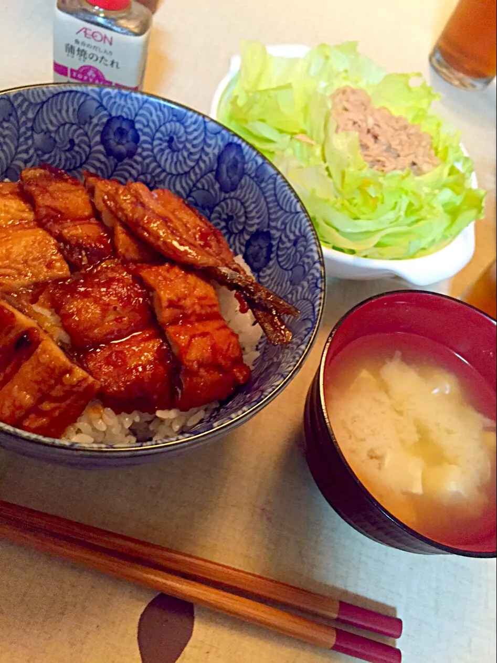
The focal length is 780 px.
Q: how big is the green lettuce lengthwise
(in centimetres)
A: 18.1 cm
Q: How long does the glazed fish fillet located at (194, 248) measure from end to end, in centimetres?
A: 13.1 cm
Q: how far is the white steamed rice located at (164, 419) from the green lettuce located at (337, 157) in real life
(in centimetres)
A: 21.7 cm
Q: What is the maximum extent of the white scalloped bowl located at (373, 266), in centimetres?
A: 18.7 cm
